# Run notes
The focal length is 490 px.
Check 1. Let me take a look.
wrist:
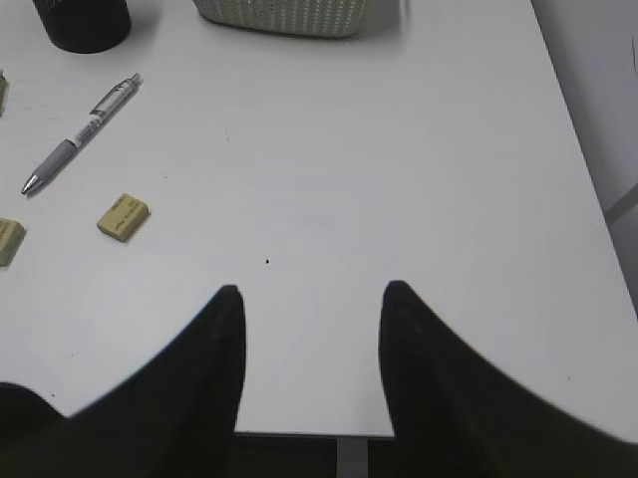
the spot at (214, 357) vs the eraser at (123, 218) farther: The eraser at (123, 218)
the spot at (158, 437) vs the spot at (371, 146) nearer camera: The spot at (158, 437)
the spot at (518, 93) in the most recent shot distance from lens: 47 centimetres
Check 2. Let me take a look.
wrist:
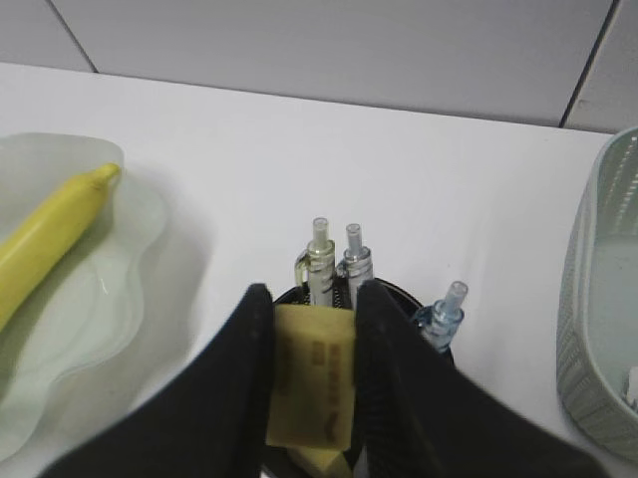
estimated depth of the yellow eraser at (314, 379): 11 centimetres
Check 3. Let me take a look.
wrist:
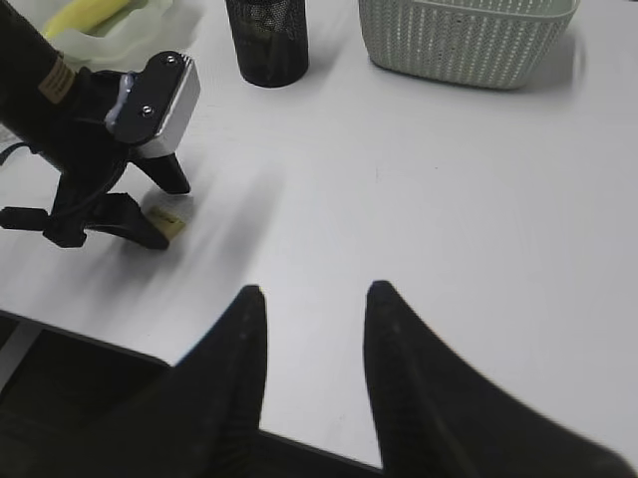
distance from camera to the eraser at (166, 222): 40 centimetres
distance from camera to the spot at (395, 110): 48 centimetres
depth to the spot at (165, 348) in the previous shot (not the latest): 28 centimetres
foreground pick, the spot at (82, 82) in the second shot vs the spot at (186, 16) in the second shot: The spot at (186, 16) in the second shot
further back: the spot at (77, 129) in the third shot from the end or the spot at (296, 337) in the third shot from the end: The spot at (77, 129) in the third shot from the end
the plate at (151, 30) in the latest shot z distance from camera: 56 centimetres
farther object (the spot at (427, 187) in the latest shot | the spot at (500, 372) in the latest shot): The spot at (427, 187) in the latest shot
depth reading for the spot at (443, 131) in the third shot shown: 46 centimetres
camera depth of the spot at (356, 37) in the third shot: 55 centimetres
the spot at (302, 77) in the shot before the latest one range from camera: 36 centimetres
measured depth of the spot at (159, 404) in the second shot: 7 centimetres
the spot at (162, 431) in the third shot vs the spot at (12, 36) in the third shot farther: The spot at (12, 36) in the third shot
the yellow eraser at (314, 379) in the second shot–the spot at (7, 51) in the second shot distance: 46 centimetres
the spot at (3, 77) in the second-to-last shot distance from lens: 43 centimetres
